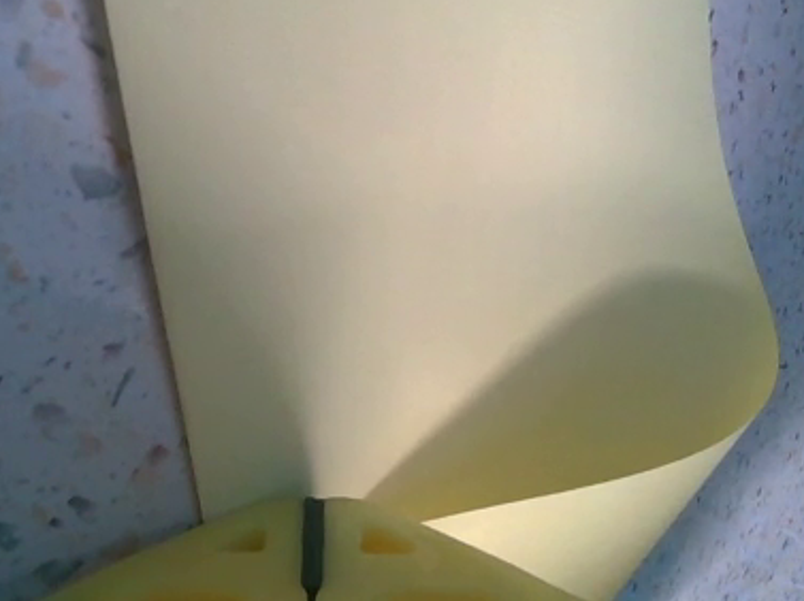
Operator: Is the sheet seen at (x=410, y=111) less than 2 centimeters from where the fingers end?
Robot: Nope.
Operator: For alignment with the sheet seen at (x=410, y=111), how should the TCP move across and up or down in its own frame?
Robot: Right 1.0 centimeters, then up 4.4 centimeters.
